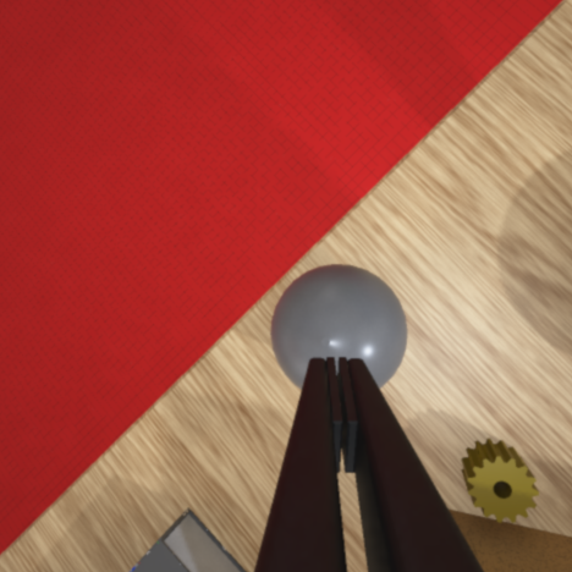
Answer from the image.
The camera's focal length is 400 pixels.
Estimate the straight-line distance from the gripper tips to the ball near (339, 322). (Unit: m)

0.026 m from the fingertips.

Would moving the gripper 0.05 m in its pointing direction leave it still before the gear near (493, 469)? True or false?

false

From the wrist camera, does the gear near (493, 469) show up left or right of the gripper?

right

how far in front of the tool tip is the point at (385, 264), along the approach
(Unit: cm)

It's 8.0 cm.

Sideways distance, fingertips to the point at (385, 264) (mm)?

Something like 29 mm right.

